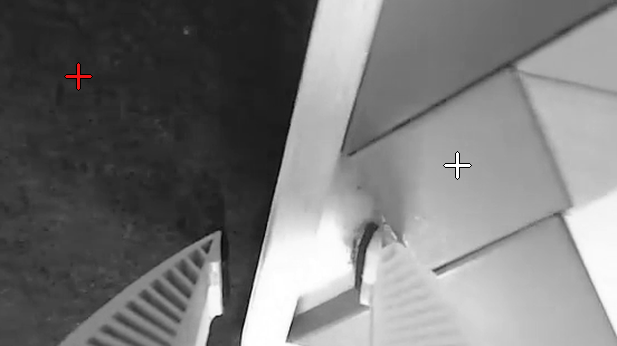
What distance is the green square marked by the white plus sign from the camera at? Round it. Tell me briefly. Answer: About 11 centimeters from the camera.
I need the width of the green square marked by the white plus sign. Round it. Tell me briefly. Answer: Around 4 centimeters across.
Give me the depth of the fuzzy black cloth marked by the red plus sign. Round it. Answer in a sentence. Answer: Its depth is about 11 centimeters.
